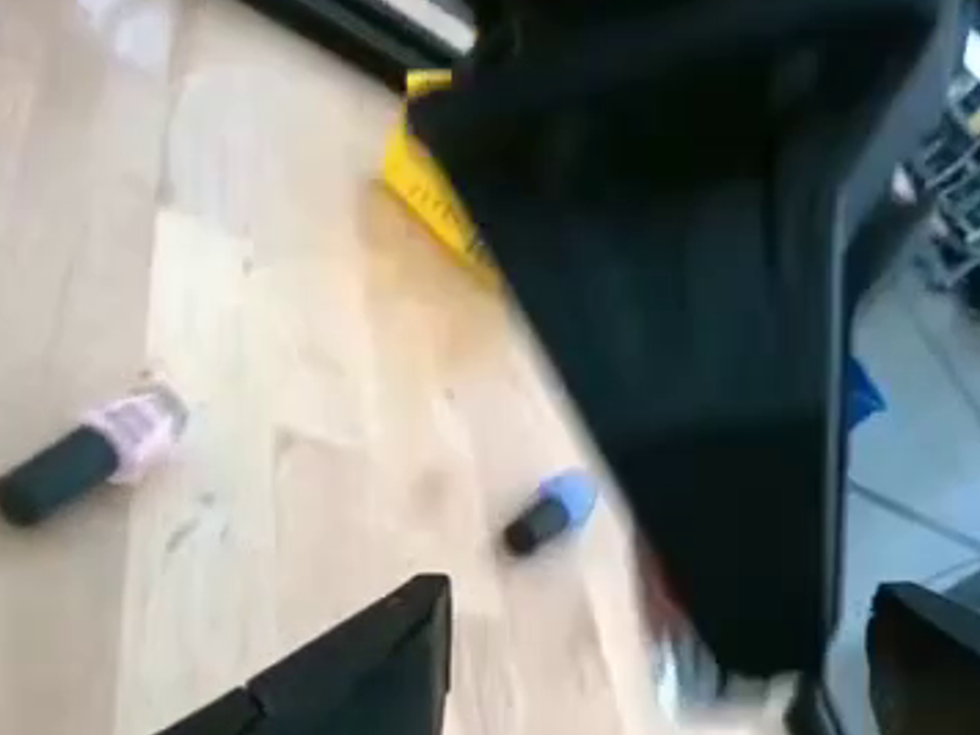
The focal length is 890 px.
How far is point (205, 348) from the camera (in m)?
0.316
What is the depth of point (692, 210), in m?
0.100
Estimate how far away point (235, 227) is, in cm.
36.8
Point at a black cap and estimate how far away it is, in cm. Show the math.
Position in the image: (75, 463)
Endpoints: (2, 512), (108, 443)
Apparent span = √((108 − 2)² + (512 − 443)²) = 126 px
Actual span ≈ 3.2 cm
Depth = focal length × actual span ÷ apparent span = 890 × 3.2 ÷ 126 = 22.6 cm
